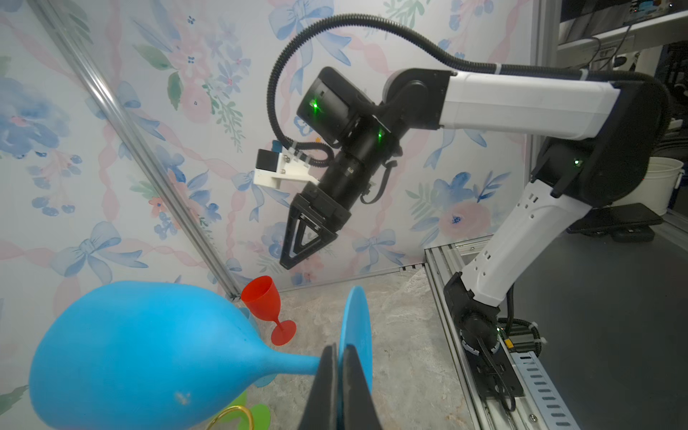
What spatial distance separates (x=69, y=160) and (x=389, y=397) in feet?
2.795

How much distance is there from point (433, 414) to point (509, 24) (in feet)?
2.379

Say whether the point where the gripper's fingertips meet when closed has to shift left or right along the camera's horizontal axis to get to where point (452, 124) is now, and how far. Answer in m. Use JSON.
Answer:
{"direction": "right", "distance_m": 0.134}

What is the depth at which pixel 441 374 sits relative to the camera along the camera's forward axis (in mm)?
472

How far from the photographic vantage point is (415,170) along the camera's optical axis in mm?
652

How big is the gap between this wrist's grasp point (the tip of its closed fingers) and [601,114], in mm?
371

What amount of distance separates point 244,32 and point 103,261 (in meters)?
0.599

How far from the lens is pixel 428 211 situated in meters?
0.707

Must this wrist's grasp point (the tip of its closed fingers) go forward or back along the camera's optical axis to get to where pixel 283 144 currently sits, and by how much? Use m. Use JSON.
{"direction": "forward", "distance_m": 0.234}

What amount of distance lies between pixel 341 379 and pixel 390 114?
0.270m

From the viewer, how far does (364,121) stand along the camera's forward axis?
0.303 meters

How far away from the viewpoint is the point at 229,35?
1.782ft

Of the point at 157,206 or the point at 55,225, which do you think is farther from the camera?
the point at 157,206

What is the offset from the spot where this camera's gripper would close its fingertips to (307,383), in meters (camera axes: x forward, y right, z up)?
(0.443, -0.070, -0.293)

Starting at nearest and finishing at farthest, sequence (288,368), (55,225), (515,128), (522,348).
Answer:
(288,368)
(515,128)
(522,348)
(55,225)

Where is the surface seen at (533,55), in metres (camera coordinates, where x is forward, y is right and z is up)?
(0.511, 0.413, 0.326)

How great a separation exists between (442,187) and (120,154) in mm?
887

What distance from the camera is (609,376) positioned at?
392 mm

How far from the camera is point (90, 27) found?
0.573 meters

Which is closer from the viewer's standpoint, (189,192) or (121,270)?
(121,270)

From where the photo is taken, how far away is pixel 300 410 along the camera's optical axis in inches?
19.62

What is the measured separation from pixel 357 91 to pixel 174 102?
59.1 centimetres

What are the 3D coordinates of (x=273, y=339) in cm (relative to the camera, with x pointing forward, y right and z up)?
(66.9, -18.3, -31.3)

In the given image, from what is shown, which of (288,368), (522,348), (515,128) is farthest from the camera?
(522,348)

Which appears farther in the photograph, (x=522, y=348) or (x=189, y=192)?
(x=189, y=192)

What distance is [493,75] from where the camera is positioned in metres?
0.270

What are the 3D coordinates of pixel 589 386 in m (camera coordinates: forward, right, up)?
(0.391, 0.407, -0.254)
